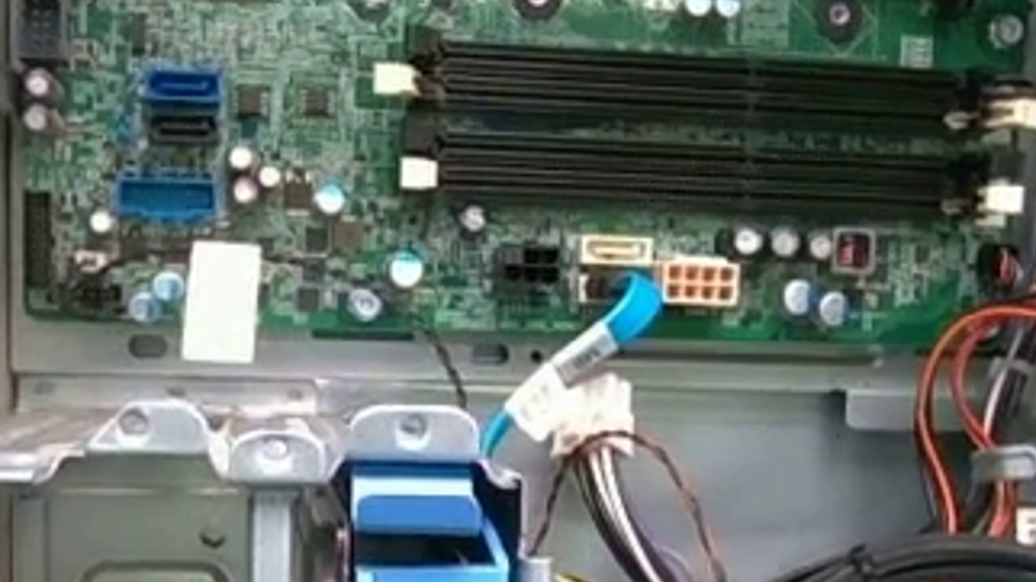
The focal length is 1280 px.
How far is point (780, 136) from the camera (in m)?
0.31
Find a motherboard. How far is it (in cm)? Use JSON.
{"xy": [435, 1], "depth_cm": 30.1}
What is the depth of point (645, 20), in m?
0.31
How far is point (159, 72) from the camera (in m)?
0.29
